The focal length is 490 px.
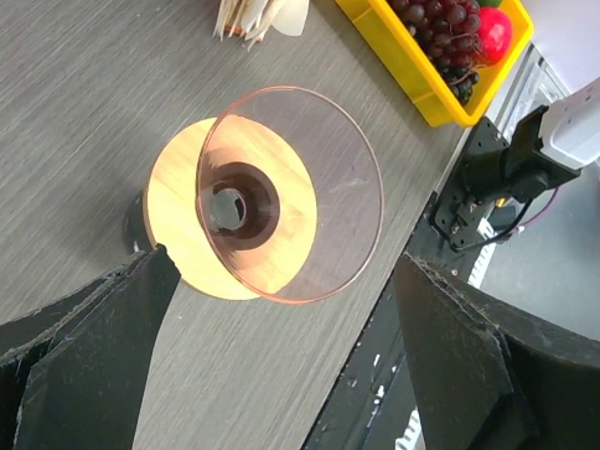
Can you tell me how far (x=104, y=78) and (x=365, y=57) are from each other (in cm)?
31.3

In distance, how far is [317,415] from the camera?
0.49m

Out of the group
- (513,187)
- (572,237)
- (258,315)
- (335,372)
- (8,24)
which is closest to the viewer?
(8,24)

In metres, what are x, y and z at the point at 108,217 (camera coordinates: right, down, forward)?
(-0.162, -0.006, 0.407)

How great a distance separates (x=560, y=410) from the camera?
64 mm

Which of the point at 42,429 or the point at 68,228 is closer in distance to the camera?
the point at 42,429

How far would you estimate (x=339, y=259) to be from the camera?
298 mm

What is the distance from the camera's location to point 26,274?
37.0 centimetres

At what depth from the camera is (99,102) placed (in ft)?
1.36

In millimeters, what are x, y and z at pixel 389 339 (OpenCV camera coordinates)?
(100, 127, 550)

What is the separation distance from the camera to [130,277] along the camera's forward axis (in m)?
0.12

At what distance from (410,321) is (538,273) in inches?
25.94

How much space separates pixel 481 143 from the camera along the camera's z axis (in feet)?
2.21

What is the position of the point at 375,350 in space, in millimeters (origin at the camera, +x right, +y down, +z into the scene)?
(81, 136, 537)

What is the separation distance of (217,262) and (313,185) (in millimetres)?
91

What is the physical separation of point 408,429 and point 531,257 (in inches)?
12.71

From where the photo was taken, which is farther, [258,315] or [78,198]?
[258,315]

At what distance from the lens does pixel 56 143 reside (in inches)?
15.43

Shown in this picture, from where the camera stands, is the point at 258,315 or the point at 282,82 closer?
the point at 258,315

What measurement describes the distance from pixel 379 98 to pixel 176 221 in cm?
37.9

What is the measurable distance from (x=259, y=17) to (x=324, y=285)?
29.2 centimetres

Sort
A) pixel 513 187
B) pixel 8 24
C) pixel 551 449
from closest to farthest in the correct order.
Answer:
pixel 551 449
pixel 8 24
pixel 513 187

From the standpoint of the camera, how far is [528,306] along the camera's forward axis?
68.8 centimetres
